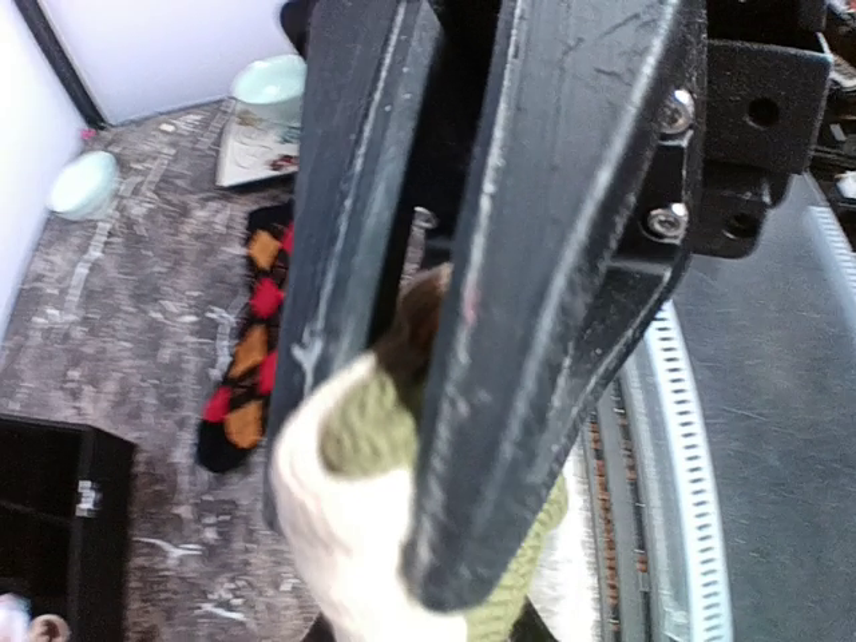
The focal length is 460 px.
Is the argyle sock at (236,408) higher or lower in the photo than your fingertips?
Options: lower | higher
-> higher
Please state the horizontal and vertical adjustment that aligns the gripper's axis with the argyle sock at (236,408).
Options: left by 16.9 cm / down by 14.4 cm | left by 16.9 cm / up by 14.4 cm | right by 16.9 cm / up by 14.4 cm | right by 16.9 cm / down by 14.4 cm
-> left by 16.9 cm / down by 14.4 cm
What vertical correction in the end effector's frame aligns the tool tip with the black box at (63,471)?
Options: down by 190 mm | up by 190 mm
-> down by 190 mm
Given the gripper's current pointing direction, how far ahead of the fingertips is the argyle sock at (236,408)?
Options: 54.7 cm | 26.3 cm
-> 26.3 cm
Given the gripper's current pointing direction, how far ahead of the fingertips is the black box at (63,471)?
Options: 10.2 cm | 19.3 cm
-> 19.3 cm
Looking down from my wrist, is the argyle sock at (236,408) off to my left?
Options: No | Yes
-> Yes
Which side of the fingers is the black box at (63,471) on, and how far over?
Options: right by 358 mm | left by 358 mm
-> left by 358 mm
